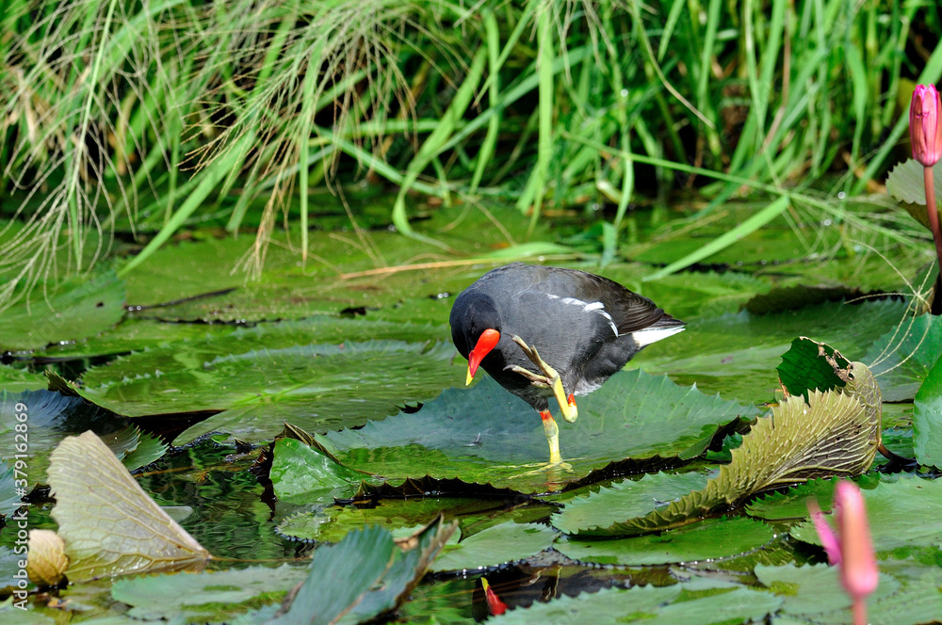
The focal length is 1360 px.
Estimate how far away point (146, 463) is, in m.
1.212
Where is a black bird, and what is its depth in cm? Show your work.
Position in the image: (553, 328)
Endpoints: (451, 332), (683, 328)
Span in pixels = sqrt((683 - 451)**2 + (332 - 328)**2) = 232 px
Real span ~ 22.4 cm
Depth = focal length * real span / span in pixels = 1360 * 22.4 / 232 = 131.3 cm
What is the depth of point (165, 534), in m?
1.039
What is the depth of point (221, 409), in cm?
133.5
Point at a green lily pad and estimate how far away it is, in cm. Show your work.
Position in the image: (519, 435)
Endpoints: (338, 454), (756, 412)
Span in pixels = sqrt((756 - 338)**2 + (454 - 412)**2) = 420 px
Real span ~ 38.7 cm
Depth = focal length * real span / span in pixels = 1360 * 38.7 / 420 = 125.3 cm
